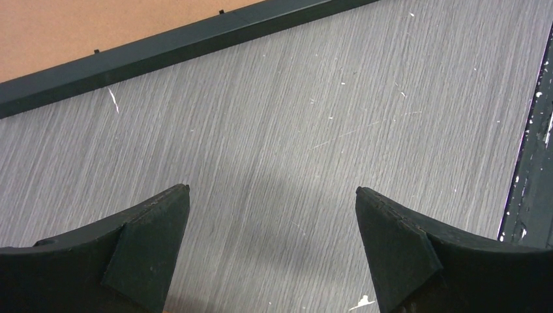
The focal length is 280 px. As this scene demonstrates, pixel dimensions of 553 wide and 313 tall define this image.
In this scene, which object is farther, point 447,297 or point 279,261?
point 279,261

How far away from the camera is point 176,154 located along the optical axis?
0.258 m

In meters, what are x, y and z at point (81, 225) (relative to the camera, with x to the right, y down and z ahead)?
(-0.177, 0.061, 0.254)

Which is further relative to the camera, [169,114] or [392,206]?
[169,114]

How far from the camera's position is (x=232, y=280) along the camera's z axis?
25.0cm

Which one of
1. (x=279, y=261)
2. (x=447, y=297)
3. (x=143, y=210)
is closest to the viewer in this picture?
(x=447, y=297)

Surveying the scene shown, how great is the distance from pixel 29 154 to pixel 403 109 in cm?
35.0

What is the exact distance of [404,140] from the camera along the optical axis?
0.845 ft

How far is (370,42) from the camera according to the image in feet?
0.865

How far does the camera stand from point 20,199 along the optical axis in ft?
0.841

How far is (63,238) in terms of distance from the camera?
7.7 cm

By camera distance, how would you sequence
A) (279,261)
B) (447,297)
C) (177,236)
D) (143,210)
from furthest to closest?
(279,261) → (177,236) → (143,210) → (447,297)

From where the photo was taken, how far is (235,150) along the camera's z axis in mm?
258

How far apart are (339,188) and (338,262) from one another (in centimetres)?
6.6

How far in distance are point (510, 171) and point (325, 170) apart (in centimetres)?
17.0

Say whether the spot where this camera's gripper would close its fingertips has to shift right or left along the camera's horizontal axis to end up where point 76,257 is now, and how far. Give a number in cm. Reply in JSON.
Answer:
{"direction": "left", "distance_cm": 4.4}

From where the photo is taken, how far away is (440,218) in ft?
0.829

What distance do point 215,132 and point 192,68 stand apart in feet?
0.210

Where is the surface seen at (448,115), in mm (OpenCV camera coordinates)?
(159, -40, 259)

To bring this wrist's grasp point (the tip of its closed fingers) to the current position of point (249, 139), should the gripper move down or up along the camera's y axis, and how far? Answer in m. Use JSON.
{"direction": "up", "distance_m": 0.035}

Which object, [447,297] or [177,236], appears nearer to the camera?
[447,297]

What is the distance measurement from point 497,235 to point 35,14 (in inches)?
17.94

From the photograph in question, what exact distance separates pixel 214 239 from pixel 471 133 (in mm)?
254

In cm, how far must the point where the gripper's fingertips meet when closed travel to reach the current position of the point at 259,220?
11.2

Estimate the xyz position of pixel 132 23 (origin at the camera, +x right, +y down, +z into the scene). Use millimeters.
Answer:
(-126, -119, 245)

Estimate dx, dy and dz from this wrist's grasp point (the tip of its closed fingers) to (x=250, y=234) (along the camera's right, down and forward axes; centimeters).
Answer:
(-2.1, 5.0, 10.4)

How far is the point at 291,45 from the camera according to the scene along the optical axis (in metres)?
0.264
